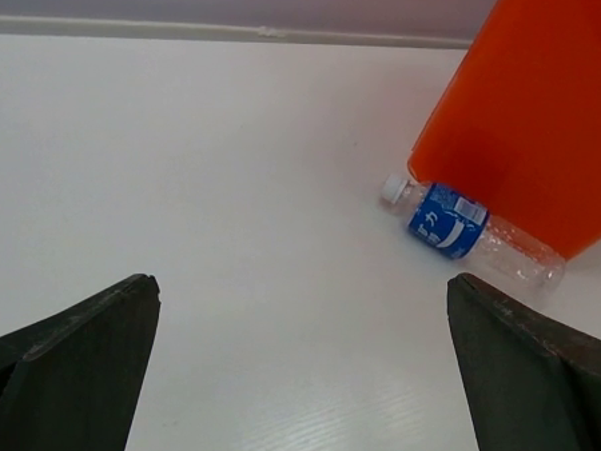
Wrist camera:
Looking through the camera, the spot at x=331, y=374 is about 45.7 centimeters away.
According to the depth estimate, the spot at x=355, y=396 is 45.1 centimeters from the camera.
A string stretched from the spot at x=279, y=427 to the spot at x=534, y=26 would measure 41.0 centimeters.
